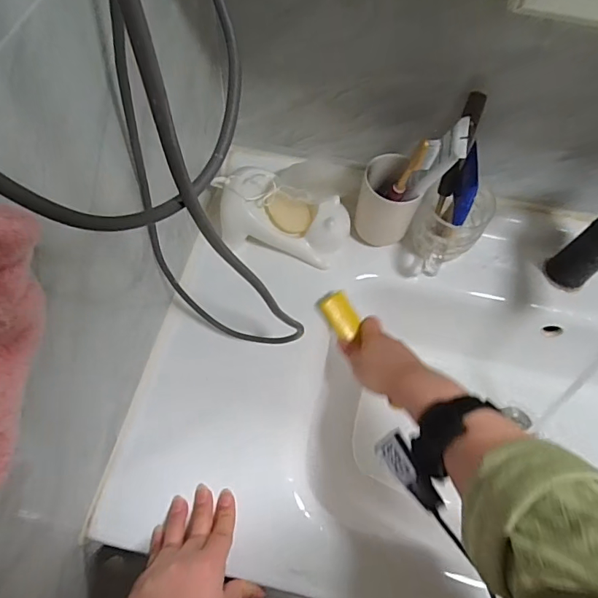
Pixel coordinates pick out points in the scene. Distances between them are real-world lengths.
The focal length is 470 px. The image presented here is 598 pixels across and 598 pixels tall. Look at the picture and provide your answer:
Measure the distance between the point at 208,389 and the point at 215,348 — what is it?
0.147 ft

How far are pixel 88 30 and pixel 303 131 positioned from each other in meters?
0.330

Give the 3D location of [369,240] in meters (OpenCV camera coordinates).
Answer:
(0.087, -0.073, 0.584)

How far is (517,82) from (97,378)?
0.480 metres

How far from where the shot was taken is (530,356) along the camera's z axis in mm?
636

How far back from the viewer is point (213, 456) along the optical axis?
18.84 inches

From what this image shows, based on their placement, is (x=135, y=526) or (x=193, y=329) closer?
(x=135, y=526)

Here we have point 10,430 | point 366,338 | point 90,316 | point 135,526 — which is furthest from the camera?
point 366,338

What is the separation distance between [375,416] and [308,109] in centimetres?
38.9

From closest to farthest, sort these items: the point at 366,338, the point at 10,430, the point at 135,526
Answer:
the point at 10,430 < the point at 135,526 < the point at 366,338

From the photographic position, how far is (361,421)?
621mm

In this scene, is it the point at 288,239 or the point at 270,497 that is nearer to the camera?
the point at 270,497

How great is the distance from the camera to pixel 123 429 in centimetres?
47.0

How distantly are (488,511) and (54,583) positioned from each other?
1.164 ft

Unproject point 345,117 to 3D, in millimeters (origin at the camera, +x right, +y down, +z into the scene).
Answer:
(54, -212, 549)

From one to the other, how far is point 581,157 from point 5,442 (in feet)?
1.956

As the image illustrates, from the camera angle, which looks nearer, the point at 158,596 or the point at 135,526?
the point at 158,596

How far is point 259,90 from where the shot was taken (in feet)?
1.784

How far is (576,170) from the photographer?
55.0 centimetres

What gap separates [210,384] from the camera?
507 millimetres

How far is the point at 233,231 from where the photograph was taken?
1.845 ft

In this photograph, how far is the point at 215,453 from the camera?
0.480 meters

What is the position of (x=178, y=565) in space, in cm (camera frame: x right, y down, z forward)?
(-9.6, 21.3, 37.5)
